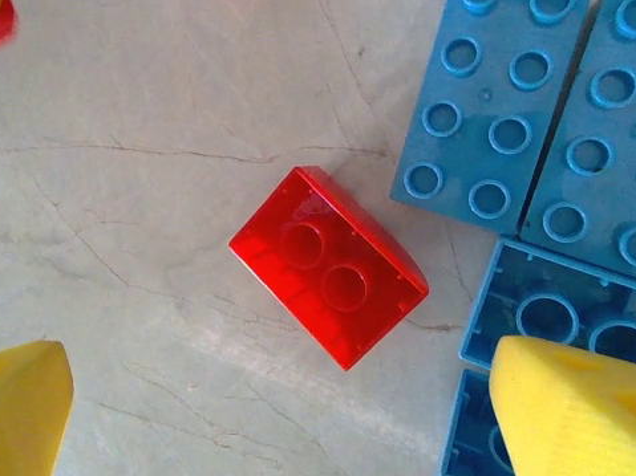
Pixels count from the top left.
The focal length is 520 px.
> Scanning the picture right to left like Arabic text, which would you reach first, the red lego at <328, 261> or the blue block at <511, 23>?
A: the blue block
B: the red lego
A
> Which direction, left or right, in the image should the red lego at <328, 261> be carried to place it onto the blue block at <511, 23>?
A: left
B: right
B
> Which border of the frame, left or right, lies furthest from the blue brick at <477, 460>?
A: right
B: left
B
